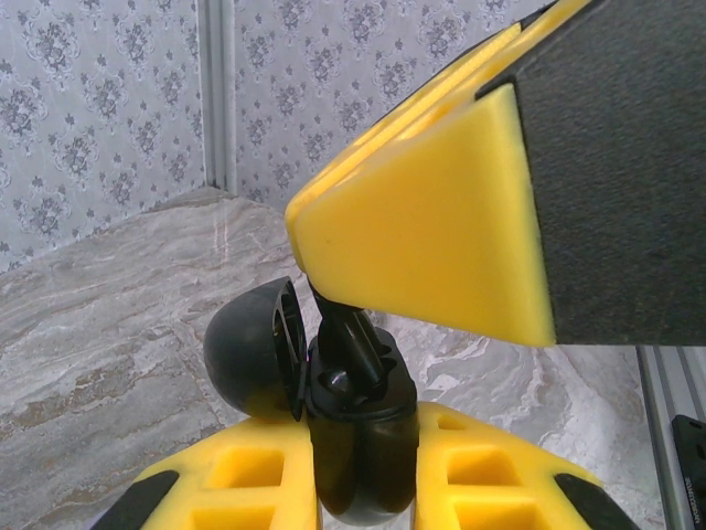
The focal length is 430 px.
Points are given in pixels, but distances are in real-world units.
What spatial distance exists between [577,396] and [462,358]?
0.406 ft

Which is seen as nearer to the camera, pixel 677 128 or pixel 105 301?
pixel 677 128

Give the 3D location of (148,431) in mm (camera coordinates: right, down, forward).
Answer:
(-174, 137, 355)

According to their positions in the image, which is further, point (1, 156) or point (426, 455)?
point (1, 156)

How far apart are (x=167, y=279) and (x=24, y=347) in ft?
0.515

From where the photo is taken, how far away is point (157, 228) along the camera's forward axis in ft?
2.056

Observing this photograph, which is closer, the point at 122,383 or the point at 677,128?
the point at 677,128

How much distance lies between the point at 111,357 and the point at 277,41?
52.0 centimetres

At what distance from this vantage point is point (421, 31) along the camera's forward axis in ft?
1.917

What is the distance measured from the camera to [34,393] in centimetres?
36.9

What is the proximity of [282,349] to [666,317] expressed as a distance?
60 millimetres

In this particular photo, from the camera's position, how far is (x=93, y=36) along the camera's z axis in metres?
0.533

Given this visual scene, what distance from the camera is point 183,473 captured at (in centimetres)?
6.2

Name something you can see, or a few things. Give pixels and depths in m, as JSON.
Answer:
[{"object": "black earbud", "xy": [351, 351], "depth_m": 0.079}, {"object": "black charging case", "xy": [359, 436], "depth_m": 0.073}]

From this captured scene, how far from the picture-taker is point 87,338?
430mm

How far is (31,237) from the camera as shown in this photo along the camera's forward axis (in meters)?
0.540

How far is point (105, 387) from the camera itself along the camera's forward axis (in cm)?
38.5

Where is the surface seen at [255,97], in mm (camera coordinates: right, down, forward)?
(-175, -284, 731)
